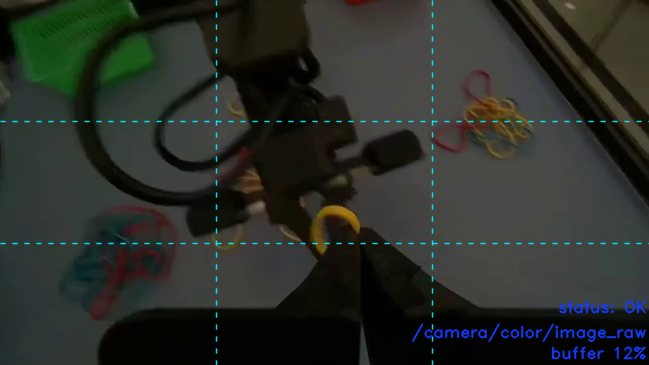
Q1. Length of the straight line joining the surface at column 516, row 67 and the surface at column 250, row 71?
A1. Approx. 39.6 cm.

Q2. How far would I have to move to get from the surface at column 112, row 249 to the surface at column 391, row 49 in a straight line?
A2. Approx. 43.2 cm.

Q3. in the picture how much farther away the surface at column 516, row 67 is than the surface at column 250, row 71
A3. Approx. 24.3 cm.

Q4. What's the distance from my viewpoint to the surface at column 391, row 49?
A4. Approx. 46.5 cm.

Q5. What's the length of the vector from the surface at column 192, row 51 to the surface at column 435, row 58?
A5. Approx. 35.1 cm.

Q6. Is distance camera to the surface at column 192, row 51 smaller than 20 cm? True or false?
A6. False.

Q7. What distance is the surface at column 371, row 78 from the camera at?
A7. Approx. 44.5 cm.

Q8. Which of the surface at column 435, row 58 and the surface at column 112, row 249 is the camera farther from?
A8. The surface at column 435, row 58.

